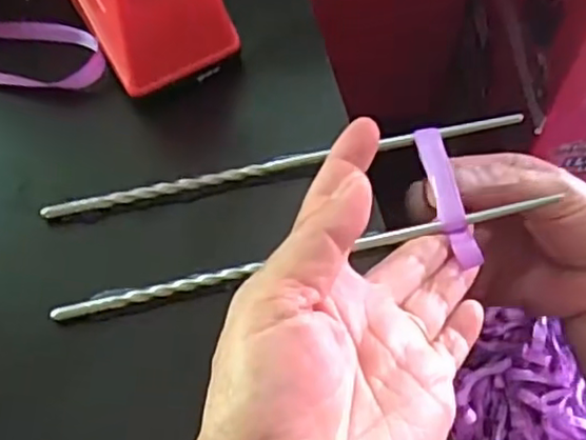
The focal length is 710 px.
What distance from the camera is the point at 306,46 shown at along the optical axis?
14.29 inches

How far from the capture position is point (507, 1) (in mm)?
593

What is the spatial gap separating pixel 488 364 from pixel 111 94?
0.425 meters

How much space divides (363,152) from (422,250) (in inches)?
1.91

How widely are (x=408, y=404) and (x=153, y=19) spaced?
0.199 m

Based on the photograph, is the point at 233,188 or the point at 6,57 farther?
the point at 6,57

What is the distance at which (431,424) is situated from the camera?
0.751 ft

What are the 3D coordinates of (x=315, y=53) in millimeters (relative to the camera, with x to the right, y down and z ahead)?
(12, -85, 360)

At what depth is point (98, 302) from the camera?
11.53 inches

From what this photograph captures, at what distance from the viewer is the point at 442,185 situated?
1.019 feet

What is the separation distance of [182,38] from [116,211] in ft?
0.283

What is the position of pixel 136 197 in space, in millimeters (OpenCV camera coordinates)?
(-71, -10, 320)

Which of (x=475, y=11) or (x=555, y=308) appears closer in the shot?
(x=555, y=308)

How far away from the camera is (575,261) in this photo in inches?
12.86

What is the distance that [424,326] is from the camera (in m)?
0.266

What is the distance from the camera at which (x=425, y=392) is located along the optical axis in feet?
0.763

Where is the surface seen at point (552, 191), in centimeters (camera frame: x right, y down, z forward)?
(11.8, -1.3, 31.9)

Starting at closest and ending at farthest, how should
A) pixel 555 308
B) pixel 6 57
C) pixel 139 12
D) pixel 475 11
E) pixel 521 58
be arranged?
pixel 139 12 → pixel 555 308 → pixel 6 57 → pixel 521 58 → pixel 475 11

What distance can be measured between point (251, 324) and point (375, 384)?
50 millimetres

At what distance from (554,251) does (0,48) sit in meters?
0.320

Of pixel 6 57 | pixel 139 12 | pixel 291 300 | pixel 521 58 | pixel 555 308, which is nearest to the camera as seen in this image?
pixel 291 300

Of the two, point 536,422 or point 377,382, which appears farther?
point 536,422

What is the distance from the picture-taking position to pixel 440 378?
0.244 m
